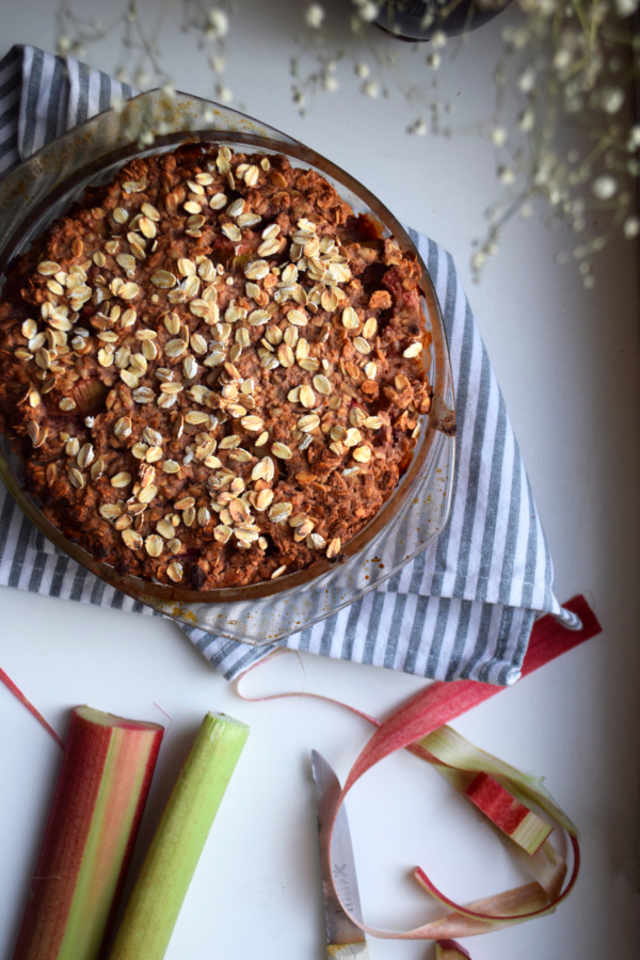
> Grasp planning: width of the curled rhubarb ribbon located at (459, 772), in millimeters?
Close to 121 millimeters.
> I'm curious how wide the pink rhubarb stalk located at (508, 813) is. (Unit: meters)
Best guess: 0.016 meters.
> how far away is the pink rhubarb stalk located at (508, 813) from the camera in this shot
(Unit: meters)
0.522 meters.
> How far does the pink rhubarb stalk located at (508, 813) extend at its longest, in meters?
That's around 0.045 meters.
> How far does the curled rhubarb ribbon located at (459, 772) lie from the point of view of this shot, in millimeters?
I'd estimate 527 millimeters.
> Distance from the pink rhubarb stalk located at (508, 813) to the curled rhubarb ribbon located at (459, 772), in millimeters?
~30 millimeters
